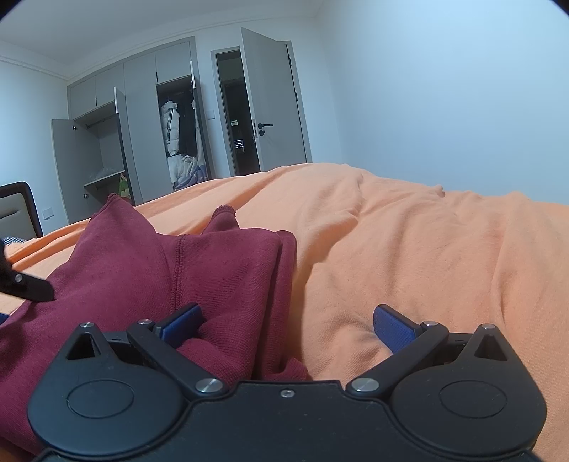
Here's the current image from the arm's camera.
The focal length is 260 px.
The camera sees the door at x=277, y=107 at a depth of 2.33m.
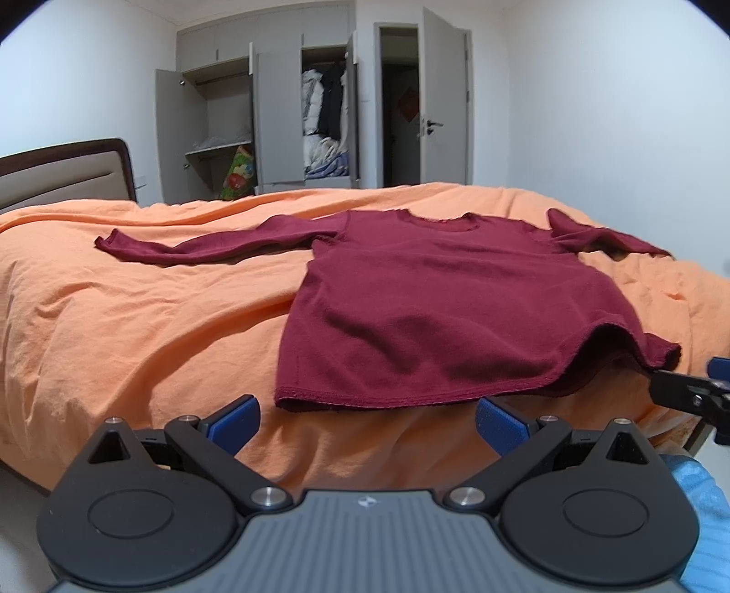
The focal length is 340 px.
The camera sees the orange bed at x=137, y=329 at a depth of 0.28m.
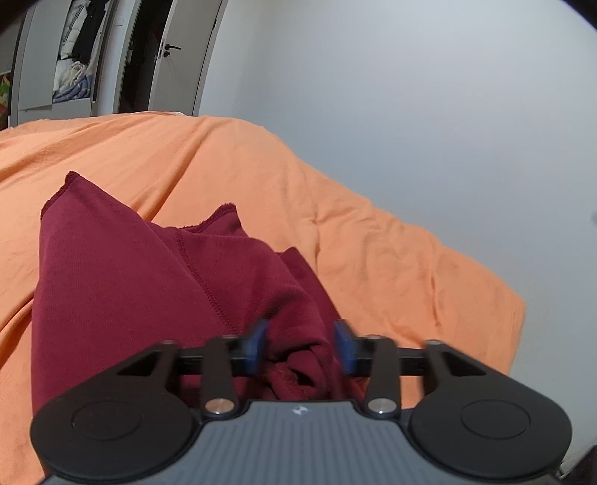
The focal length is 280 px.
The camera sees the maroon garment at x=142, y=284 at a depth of 0.16m.
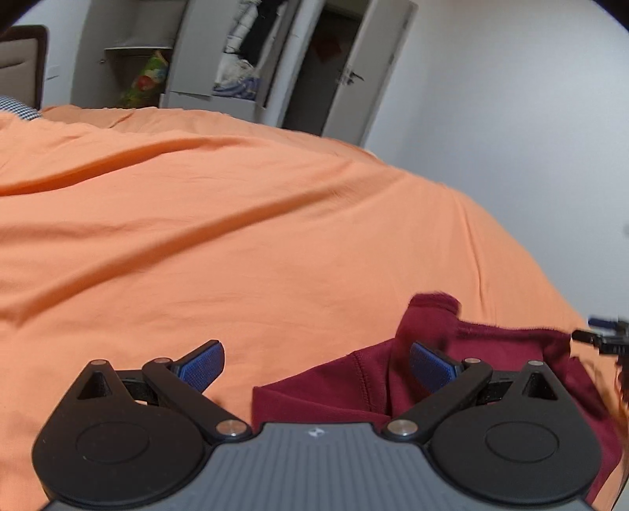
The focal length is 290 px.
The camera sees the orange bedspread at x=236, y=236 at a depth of 0.28m.
